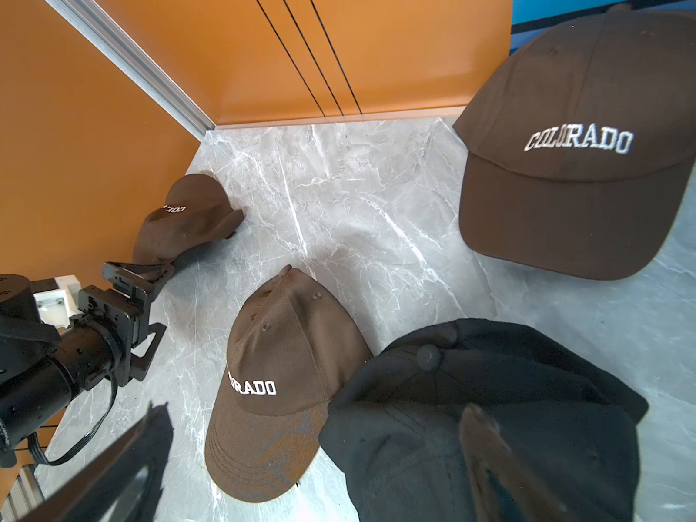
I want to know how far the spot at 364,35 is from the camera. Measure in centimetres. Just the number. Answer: 35.9
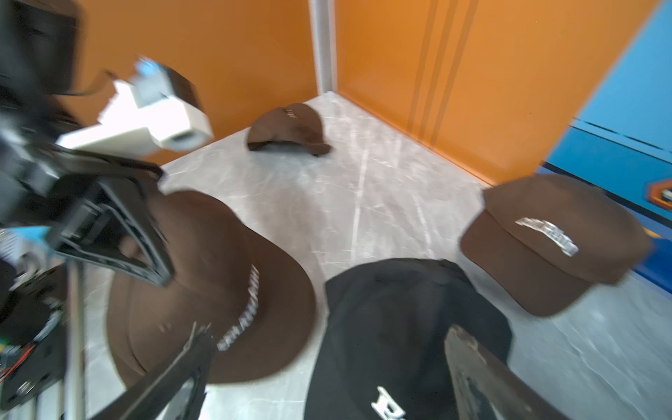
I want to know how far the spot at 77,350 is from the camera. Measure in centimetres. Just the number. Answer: 34.2
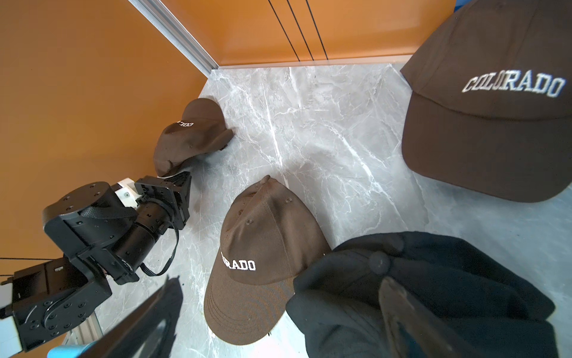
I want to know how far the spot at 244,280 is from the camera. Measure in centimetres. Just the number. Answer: 29.2
